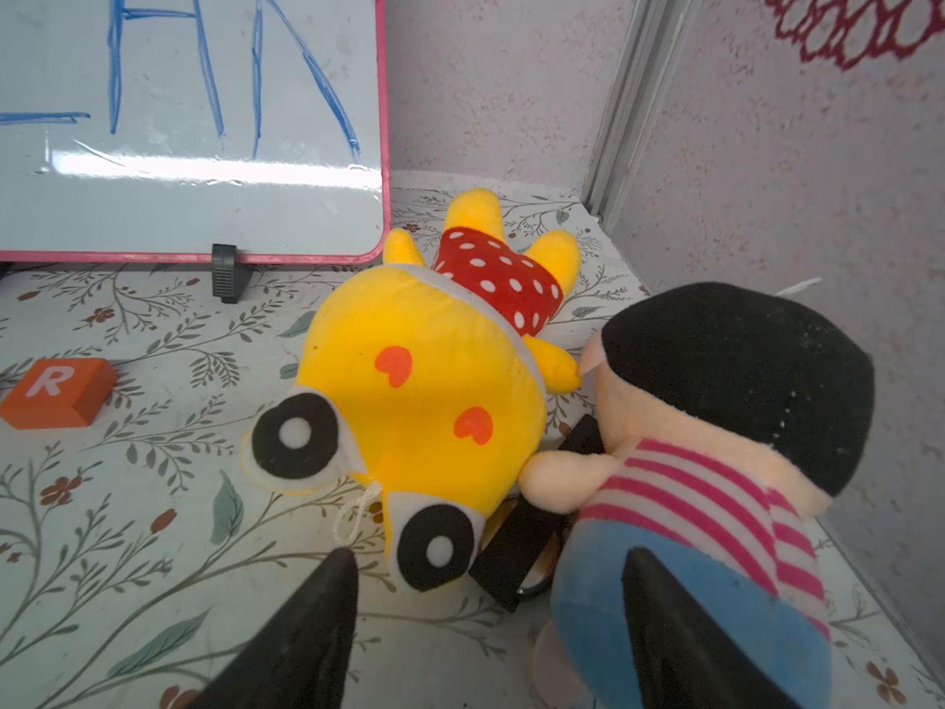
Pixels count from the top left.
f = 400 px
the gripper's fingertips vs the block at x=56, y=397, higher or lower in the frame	lower
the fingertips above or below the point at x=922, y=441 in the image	below
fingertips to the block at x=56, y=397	22.5 centimetres
